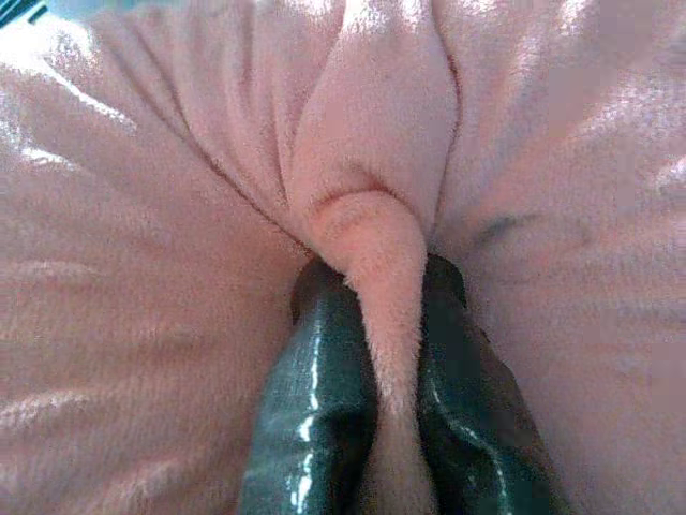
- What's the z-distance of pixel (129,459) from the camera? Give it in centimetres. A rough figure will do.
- Around 7 centimetres
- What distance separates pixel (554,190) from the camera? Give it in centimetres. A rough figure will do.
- Around 8 centimetres
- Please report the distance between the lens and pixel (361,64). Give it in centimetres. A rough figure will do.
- Around 8 centimetres
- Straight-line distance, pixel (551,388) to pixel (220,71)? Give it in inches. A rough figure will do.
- Around 4 inches
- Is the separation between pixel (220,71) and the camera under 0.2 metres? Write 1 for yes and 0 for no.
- 1
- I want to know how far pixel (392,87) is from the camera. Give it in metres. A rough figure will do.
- Around 0.08 metres
